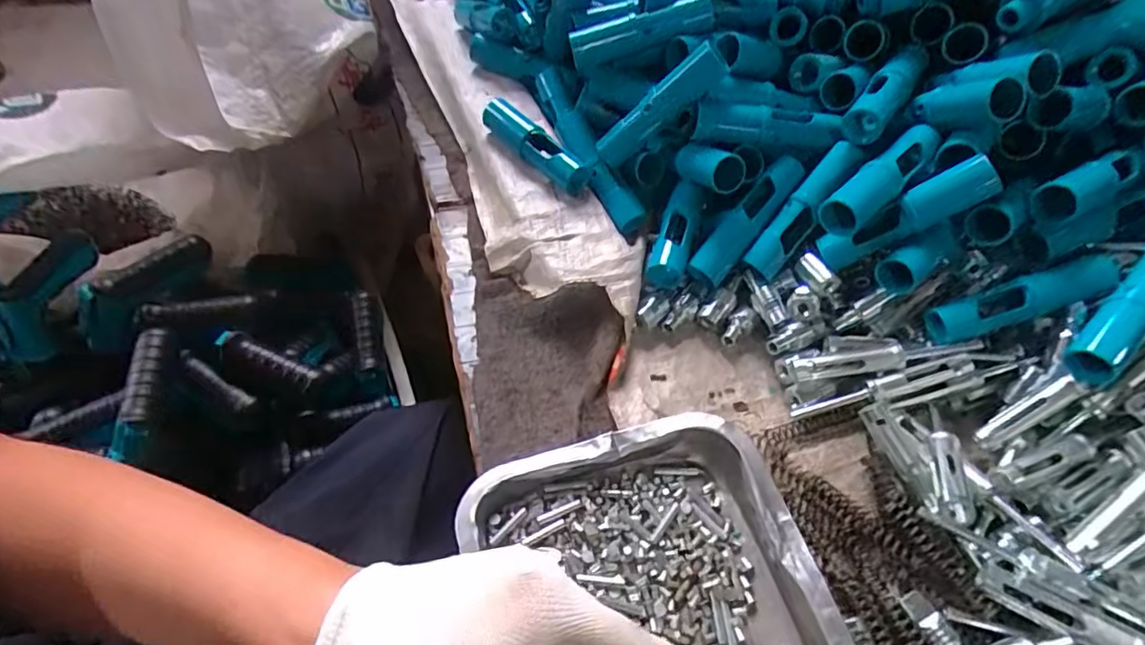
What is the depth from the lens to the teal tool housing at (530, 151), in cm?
53.4
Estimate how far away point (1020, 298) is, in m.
0.41
